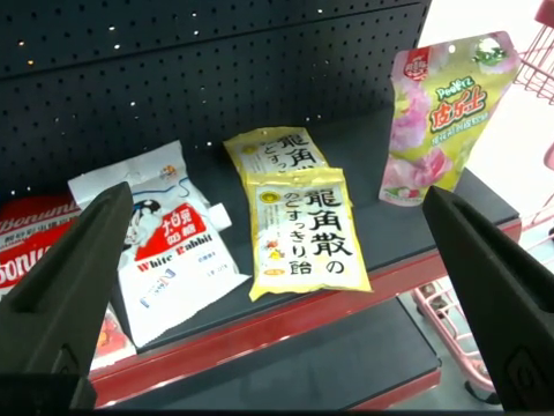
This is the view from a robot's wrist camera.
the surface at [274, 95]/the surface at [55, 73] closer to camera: The surface at [55, 73]
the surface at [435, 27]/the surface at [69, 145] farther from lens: The surface at [435, 27]
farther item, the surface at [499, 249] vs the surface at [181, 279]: The surface at [181, 279]
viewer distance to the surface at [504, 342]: 91 mm
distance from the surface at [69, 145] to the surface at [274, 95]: 299 mm
